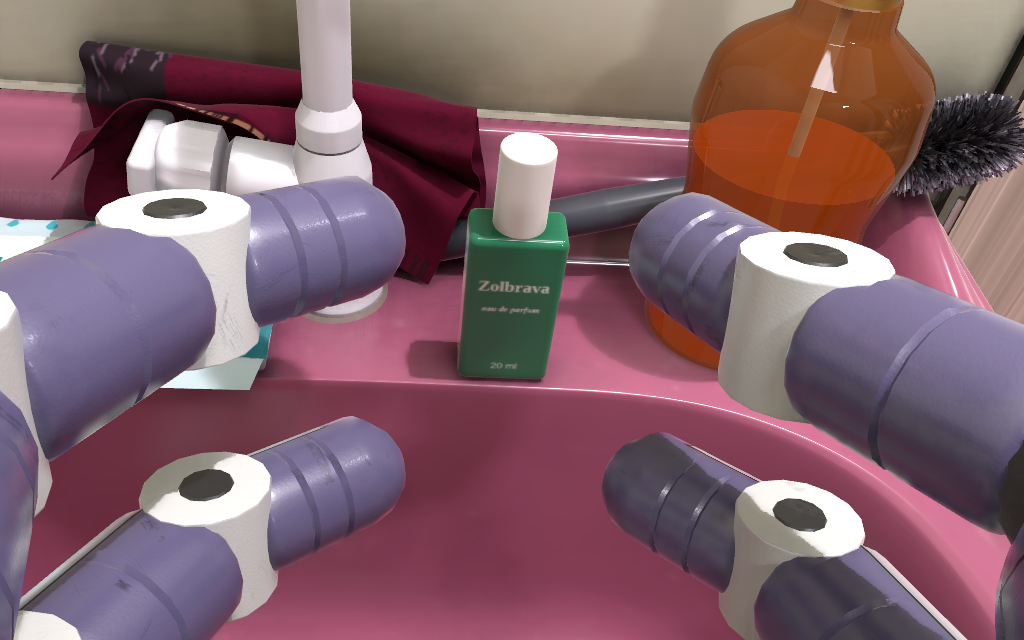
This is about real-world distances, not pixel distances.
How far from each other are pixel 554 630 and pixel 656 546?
239 millimetres

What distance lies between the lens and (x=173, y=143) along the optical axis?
0.299 meters

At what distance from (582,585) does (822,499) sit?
236mm

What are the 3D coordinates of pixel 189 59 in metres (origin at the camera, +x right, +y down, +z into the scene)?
(-0.121, -0.097, 0.332)

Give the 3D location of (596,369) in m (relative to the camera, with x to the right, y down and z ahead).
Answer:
(0.032, 0.019, 0.338)

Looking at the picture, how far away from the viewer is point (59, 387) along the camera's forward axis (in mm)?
120

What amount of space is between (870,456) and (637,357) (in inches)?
8.27

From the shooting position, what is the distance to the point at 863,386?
0.430 feet

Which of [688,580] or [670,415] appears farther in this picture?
[688,580]

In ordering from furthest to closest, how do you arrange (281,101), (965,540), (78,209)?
1. (78,209)
2. (281,101)
3. (965,540)

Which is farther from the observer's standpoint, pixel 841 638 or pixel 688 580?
pixel 688 580

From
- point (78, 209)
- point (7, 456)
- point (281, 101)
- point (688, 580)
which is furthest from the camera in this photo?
point (688, 580)

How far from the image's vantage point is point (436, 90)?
0.359 metres

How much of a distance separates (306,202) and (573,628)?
0.999 ft

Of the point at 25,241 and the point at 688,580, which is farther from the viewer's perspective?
the point at 688,580

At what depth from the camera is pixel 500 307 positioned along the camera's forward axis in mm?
303

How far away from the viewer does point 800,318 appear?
14.4 cm

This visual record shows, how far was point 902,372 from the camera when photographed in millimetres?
127

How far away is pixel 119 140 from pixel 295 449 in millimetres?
207

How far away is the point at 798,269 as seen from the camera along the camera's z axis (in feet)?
0.476

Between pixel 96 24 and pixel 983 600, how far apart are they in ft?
1.212

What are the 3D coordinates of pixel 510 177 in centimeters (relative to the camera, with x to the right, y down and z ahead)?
(0.0, -4.3, 27.0)

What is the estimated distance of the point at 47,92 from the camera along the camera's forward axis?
0.347 meters
